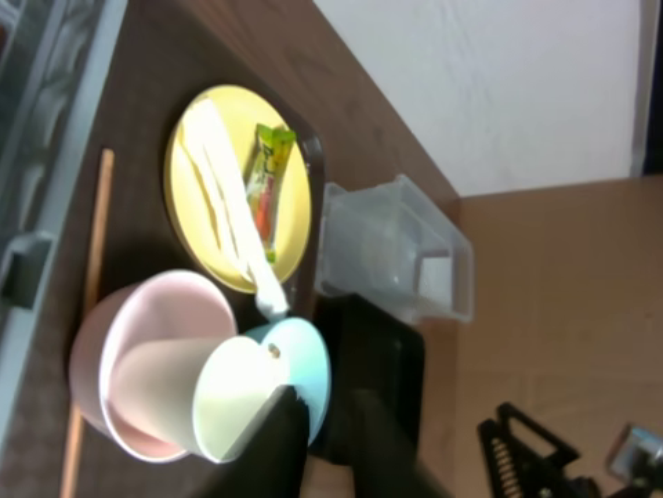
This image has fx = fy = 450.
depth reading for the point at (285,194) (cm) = 46.7
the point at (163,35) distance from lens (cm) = 35.5
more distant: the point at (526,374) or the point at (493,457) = point at (526,374)
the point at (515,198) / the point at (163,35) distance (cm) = 89.4
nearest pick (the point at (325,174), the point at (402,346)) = point at (325,174)
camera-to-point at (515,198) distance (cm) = 104.7
